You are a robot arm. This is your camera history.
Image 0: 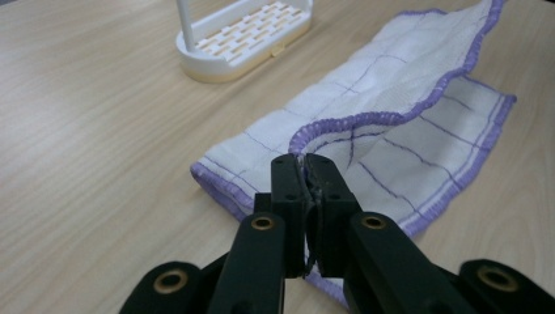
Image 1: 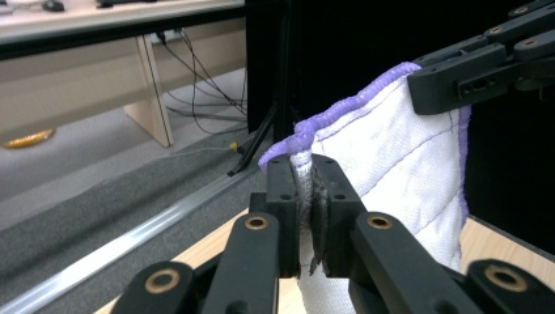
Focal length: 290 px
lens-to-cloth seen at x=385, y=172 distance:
13.1 centimetres
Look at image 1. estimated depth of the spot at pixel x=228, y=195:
136.7 centimetres
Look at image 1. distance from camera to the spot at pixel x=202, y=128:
178.5 centimetres
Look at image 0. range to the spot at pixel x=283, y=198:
7.8 centimetres
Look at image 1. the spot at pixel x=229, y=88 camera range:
211.9 centimetres
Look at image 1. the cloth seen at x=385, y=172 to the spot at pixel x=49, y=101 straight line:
141.8 centimetres
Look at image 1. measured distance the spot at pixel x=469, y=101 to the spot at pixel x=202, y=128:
175.3 centimetres
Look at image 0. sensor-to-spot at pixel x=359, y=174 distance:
19.8 centimetres
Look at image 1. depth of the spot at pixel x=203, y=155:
158.1 centimetres
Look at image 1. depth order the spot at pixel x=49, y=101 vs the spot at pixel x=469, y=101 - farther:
the spot at pixel x=49, y=101
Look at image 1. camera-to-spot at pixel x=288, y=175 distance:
8.9 centimetres
